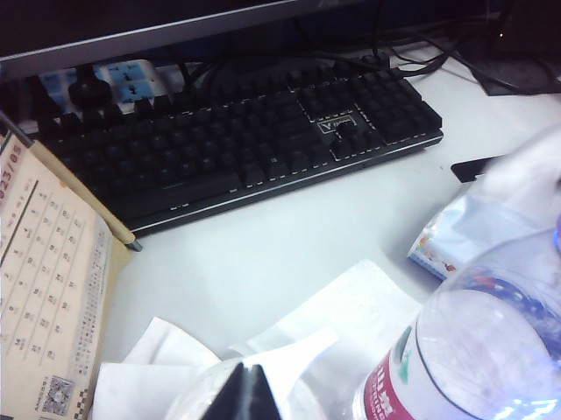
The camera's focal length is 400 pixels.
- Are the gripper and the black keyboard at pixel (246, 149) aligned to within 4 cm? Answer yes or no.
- No
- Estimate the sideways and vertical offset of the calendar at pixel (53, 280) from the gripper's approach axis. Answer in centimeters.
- 13.1 cm to the left, 7.2 cm down
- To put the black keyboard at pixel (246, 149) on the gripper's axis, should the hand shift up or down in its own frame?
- Down
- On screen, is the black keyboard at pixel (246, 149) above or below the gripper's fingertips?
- Above
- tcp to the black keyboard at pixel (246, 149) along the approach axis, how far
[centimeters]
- 29.2 cm
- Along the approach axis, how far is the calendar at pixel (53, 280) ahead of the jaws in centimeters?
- 12.1 cm
